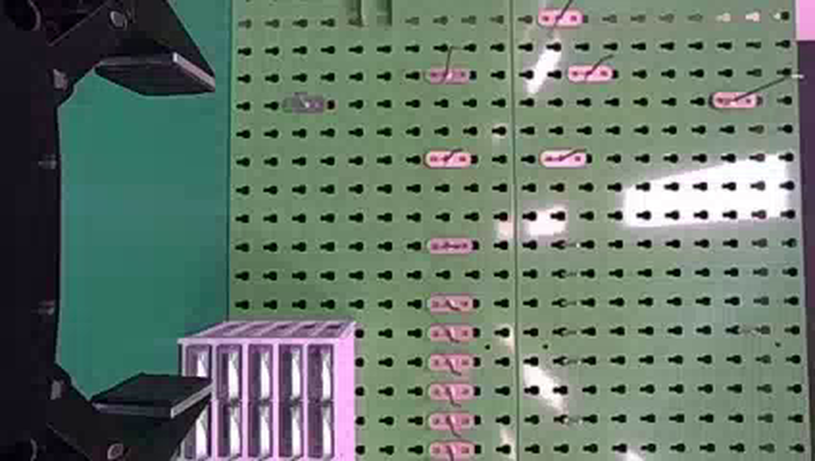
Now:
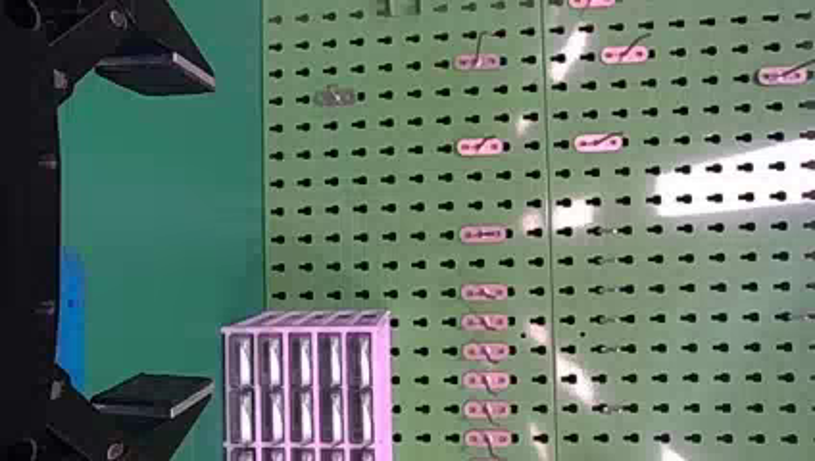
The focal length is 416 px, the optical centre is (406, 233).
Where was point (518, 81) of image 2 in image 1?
[487, 95]
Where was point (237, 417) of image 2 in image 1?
[192, 431]
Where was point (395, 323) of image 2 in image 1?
[360, 334]
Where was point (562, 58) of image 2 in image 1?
[530, 74]
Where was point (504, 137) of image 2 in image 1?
[472, 150]
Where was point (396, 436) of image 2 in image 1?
[360, 449]
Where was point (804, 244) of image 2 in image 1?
[753, 261]
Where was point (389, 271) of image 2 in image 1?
[355, 281]
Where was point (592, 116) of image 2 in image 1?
[558, 132]
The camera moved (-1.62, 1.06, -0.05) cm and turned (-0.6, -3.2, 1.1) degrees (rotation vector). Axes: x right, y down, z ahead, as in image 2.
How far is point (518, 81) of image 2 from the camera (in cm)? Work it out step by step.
Match in image 1: (487, 95)
Lens distortion: small
Corrected for the turn = (487, 95) rotated by (0.6, 3.2, -1.1) degrees = (509, 87)
Parallax in x = 509 - 518 = -9 px, too small to triangulate
Depth by eye ≈ 71.6 cm
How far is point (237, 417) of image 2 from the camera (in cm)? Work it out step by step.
Match in image 1: (192, 431)
Lens distortion: small
Corrected for the turn = (192, 431) rotated by (0.6, 3.2, -1.1) degrees = (225, 424)
Parallax in x = 225 - 237 = -12 px
Pixels from centre = 225 - 406 = -181 px
Depth = (focal length · move right - pixels from centre · move ahead) / parallax = (416 · (-1.62) - (-181) · (-0.05)) / (-12) = (-673.92 - 9.05) / (-12) = -682.97 / (-12) = 56.9 cm
